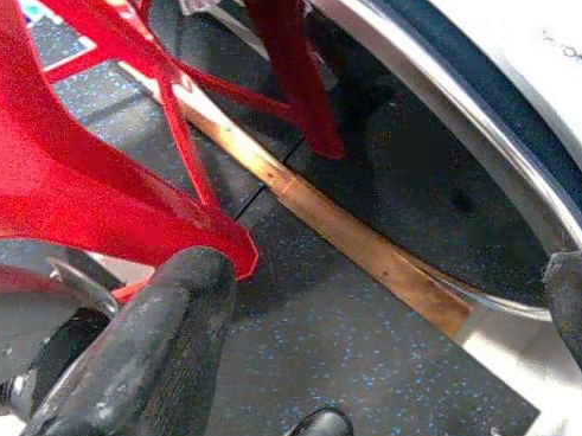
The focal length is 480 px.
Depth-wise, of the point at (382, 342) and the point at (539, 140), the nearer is the point at (539, 140).
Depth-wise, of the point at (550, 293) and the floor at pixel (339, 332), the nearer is the point at (550, 293).
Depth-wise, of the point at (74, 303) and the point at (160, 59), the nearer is the point at (74, 303).
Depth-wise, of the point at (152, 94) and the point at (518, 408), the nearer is the point at (518, 408).
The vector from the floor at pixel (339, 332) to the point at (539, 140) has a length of 19.6 inches.
